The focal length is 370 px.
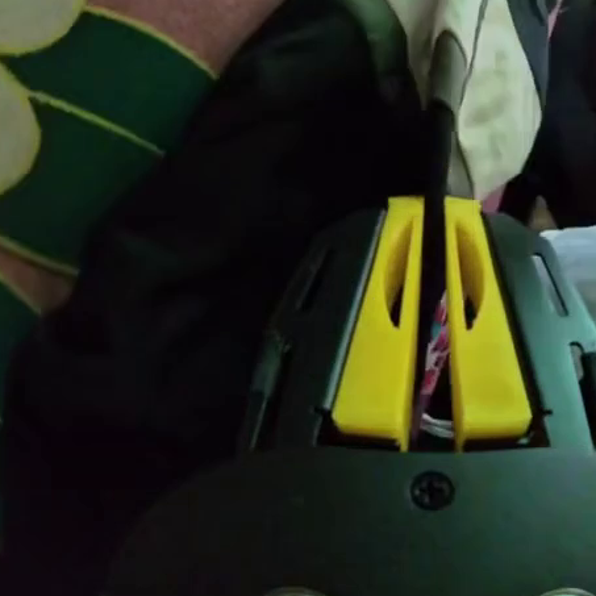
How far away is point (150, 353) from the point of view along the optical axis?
0.241 m

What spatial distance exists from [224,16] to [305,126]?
0.108 m

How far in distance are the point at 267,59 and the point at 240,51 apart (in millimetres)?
37

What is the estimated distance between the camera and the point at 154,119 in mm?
215

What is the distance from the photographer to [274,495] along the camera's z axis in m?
0.059

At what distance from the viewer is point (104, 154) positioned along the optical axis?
0.205 meters

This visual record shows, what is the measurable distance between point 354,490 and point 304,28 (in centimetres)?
24.5

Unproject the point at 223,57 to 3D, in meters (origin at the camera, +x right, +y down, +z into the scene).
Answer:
(-0.063, -0.157, 0.225)

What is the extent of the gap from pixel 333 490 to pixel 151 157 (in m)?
0.222

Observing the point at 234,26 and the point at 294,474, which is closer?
the point at 294,474

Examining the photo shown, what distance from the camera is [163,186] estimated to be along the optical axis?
0.734 feet

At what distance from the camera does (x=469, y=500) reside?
0.050m

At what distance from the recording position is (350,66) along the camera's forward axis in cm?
20.1

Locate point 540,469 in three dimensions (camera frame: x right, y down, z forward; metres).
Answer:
(0.035, 0.030, 0.048)

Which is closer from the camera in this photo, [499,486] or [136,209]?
[499,486]

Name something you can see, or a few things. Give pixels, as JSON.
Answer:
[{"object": "black hoodie", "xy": [182, 261]}]

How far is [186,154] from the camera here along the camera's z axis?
222mm
